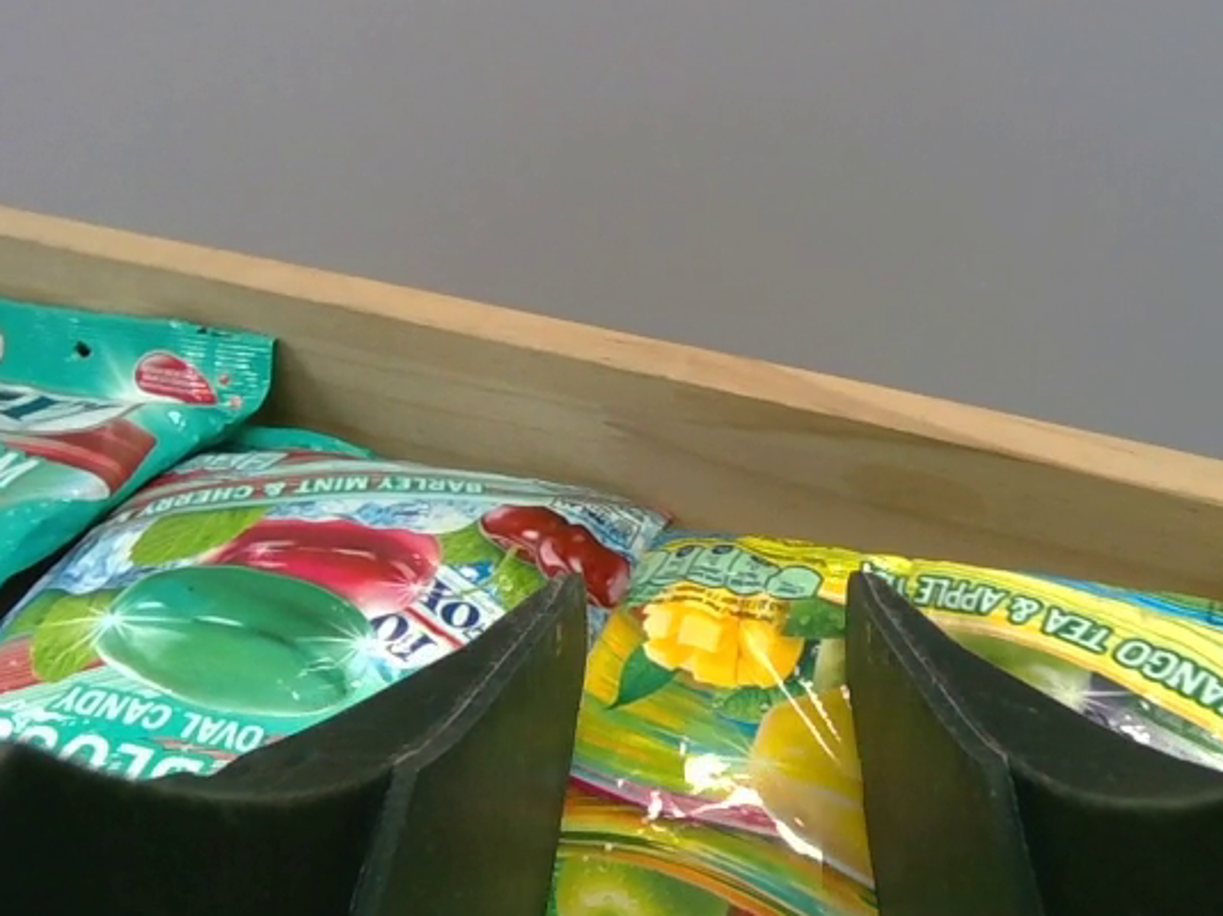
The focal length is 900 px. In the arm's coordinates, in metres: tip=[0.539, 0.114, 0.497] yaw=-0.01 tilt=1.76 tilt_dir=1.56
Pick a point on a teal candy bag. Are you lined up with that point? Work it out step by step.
Teal candy bag: at (104, 399)
Going straight down, the gripper lands at: (713, 610)
Error right in the image ≈ -0.162 m
Error up in the image ≈ 0.091 m
Image right, in the arm's axes = (cos(yaw), sin(yaw)) = (cos(-0.01), sin(-0.01)) = (1.000, -0.010)
Image up, in the arm's axes = (-sin(yaw), cos(yaw)) = (0.010, 1.000)
Move = error right * image right + error up * image up = -0.162 * (1.000, -0.010) + 0.091 * (0.010, 1.000) = (-0.161, 0.093) m
Target = tip + move = (0.539, 0.114) + (-0.161, 0.093) = (0.378, 0.207) m
Length of the move = sqrt((-0.161)^2 + 0.093^2) = 0.186 m
Lined up (within 0.02 m)? 0.186 >= 0.02, so no
